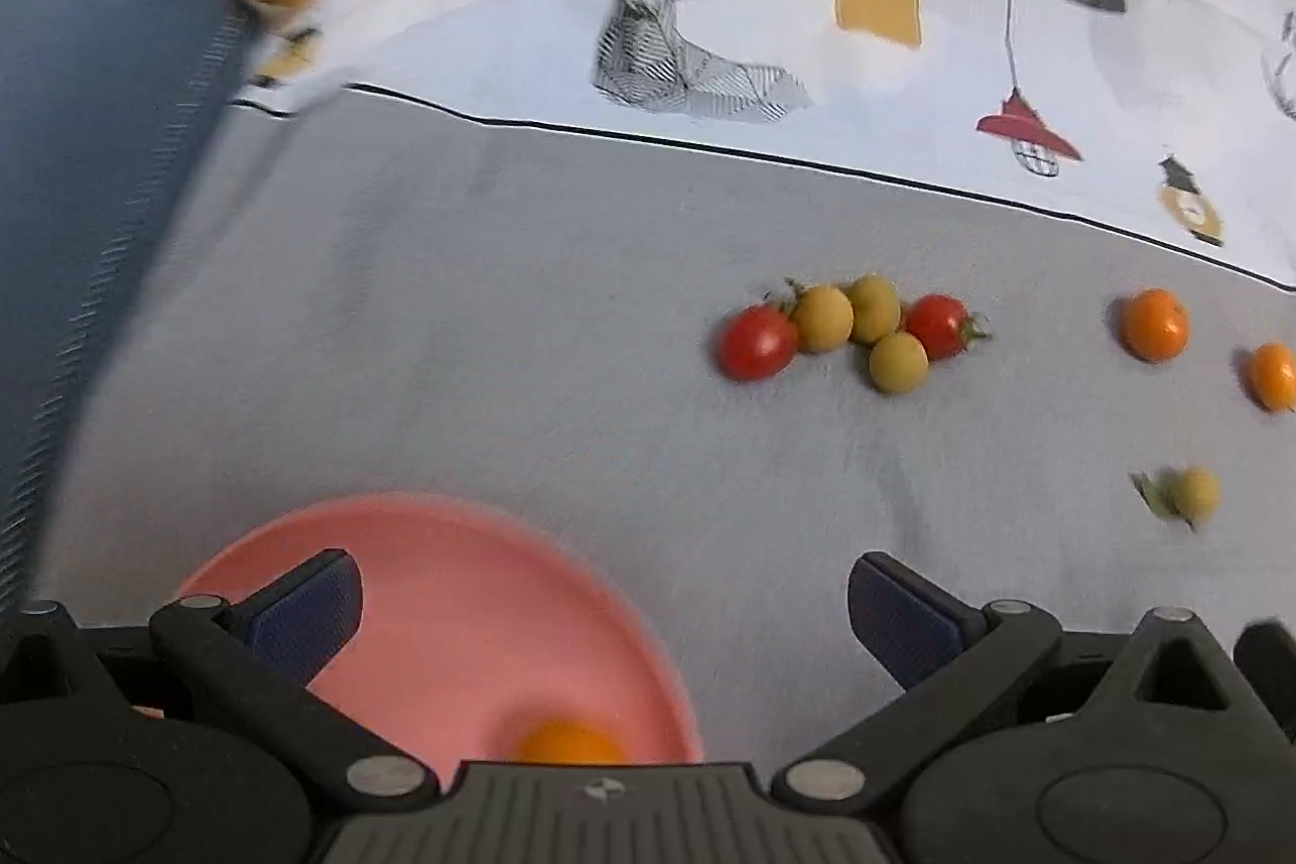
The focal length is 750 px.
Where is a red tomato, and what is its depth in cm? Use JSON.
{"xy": [761, 342], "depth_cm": 30.6}
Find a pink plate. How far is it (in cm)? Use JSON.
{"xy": [487, 633], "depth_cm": 24.4}
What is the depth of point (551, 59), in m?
0.403
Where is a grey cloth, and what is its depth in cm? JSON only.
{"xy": [386, 296], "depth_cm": 31.9}
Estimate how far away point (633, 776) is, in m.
0.061
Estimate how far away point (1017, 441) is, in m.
0.304
